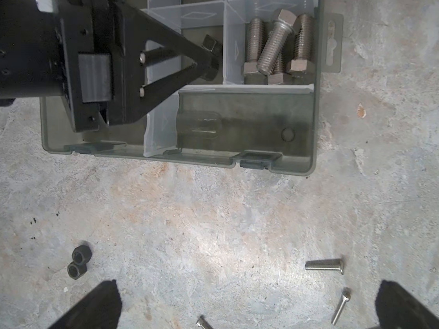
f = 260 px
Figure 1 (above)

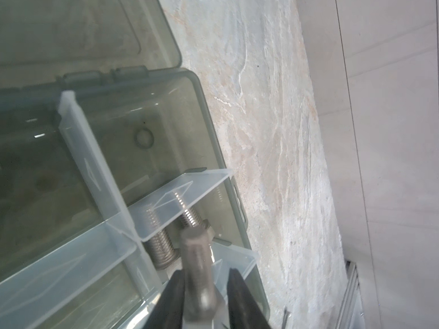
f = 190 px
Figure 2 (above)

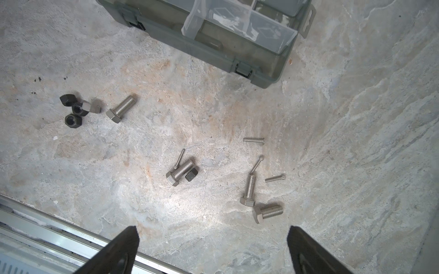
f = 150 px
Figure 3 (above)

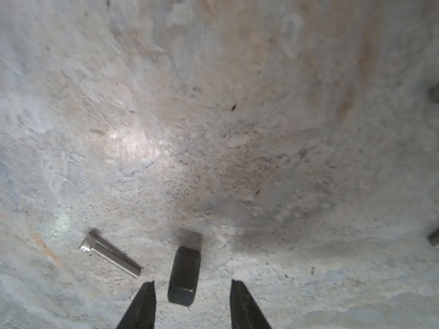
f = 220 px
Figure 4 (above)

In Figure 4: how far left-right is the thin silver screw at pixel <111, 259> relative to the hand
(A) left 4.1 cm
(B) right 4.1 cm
(A) left 4.1 cm
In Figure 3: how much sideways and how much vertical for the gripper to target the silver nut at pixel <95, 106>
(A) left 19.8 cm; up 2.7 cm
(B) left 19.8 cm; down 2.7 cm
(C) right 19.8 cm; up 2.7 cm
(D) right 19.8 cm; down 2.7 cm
(A) left 19.8 cm; up 2.7 cm
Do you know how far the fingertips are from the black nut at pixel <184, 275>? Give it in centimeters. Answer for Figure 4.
0.7 cm.
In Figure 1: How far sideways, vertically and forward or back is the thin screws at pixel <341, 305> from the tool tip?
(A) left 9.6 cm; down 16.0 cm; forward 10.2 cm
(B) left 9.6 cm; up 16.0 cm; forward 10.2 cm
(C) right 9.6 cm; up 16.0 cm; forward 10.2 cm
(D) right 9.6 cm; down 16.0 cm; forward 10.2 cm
(D) right 9.6 cm; down 16.0 cm; forward 10.2 cm
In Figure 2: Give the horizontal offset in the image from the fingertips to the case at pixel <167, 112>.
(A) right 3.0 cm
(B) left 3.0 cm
(B) left 3.0 cm
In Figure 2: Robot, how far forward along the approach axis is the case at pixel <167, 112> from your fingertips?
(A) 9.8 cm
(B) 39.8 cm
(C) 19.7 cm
(A) 9.8 cm
